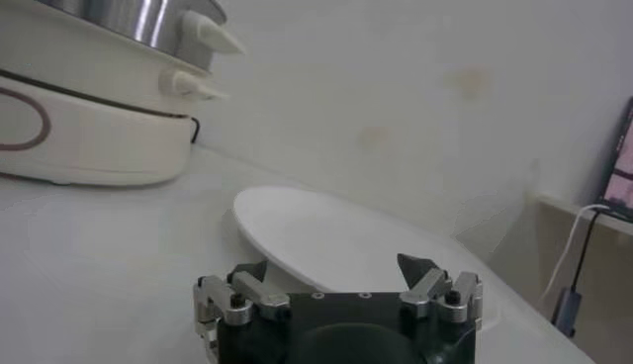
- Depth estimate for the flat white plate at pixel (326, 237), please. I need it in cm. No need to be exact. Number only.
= 41
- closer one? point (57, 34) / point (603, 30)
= point (57, 34)
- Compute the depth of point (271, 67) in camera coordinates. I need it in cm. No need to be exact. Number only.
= 69
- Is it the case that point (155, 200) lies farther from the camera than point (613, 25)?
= No
